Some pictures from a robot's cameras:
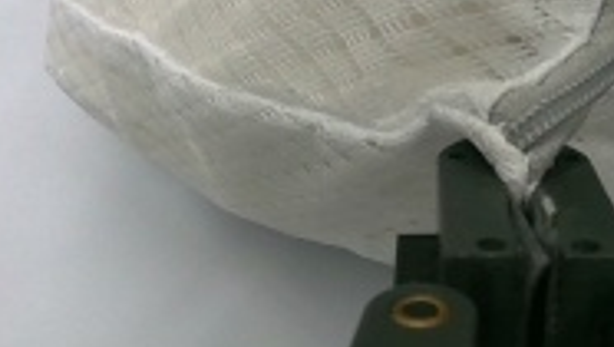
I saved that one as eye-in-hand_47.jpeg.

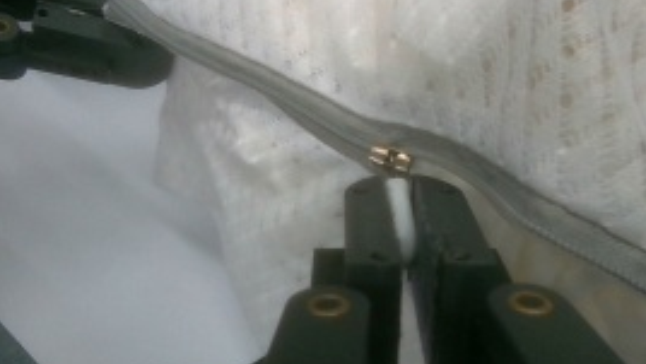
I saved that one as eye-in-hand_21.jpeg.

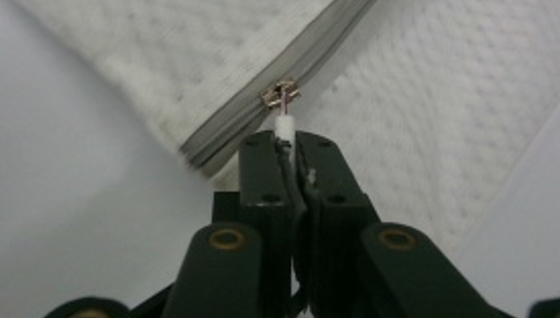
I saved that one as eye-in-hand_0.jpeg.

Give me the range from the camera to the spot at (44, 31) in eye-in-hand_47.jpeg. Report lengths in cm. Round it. About 26 cm
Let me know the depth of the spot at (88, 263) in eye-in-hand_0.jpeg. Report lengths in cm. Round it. About 12 cm
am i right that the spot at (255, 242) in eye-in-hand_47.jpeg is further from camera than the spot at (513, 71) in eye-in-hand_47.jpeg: Yes
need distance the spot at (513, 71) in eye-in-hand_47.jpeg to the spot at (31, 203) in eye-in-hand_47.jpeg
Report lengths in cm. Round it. About 16 cm
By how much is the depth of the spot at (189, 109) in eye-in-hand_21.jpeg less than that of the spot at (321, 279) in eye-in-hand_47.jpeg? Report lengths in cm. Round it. 4 cm
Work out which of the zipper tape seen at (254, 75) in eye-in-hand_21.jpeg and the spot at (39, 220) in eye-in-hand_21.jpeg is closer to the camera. The zipper tape seen at (254, 75) in eye-in-hand_21.jpeg
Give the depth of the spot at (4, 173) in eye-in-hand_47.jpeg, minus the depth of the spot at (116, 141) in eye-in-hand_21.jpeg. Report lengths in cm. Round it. -4 cm
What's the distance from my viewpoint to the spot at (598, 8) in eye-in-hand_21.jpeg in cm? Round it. About 8 cm
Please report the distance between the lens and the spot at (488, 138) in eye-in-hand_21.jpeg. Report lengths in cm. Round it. About 9 cm
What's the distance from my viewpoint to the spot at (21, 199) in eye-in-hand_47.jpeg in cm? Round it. About 22 cm
